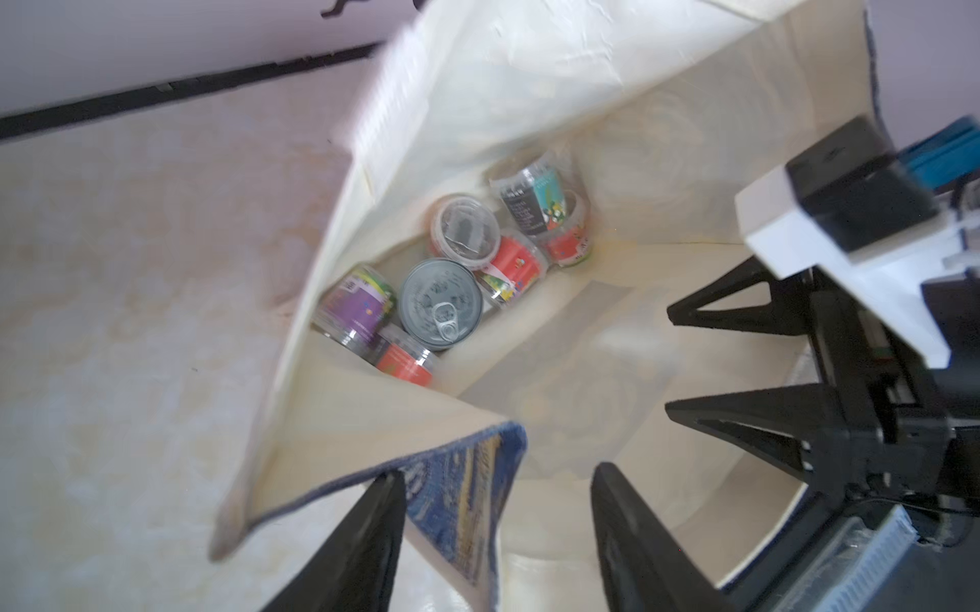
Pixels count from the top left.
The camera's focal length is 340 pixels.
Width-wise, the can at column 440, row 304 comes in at 7.3 cm.
